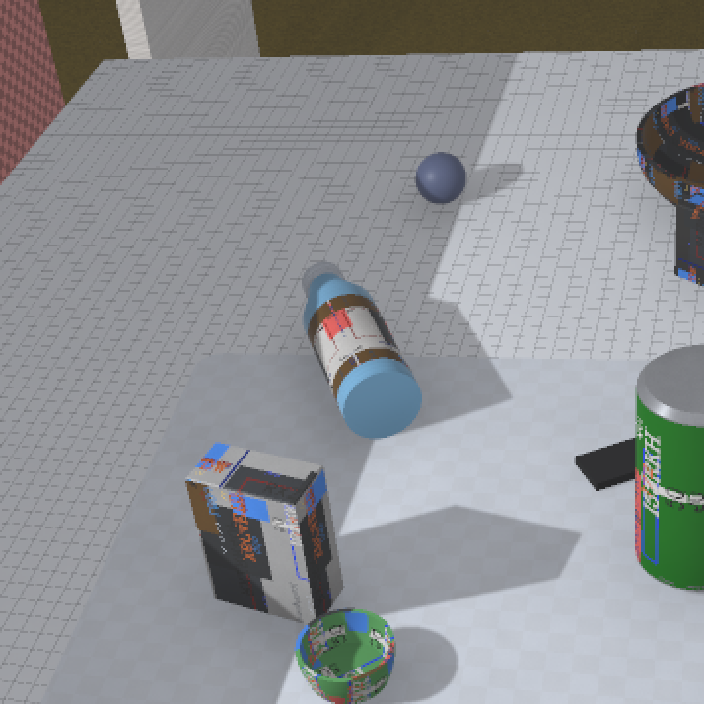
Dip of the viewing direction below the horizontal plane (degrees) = 35
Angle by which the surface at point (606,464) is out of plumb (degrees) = 90
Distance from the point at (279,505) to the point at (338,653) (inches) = 3.6
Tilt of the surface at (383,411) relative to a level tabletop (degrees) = 90
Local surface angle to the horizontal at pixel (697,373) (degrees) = 0
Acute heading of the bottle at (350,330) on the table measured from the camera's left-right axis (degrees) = 75
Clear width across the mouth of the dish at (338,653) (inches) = 1.9
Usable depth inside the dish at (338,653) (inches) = 0.8
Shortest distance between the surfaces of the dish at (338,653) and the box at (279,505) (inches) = 0.5
